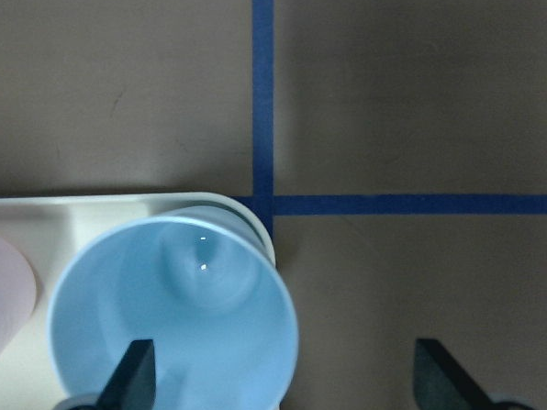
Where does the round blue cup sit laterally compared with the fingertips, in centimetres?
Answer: 4.7 cm to the left
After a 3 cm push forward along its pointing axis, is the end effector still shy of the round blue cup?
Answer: yes
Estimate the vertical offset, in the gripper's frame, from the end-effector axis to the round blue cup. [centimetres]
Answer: 0.9 cm up
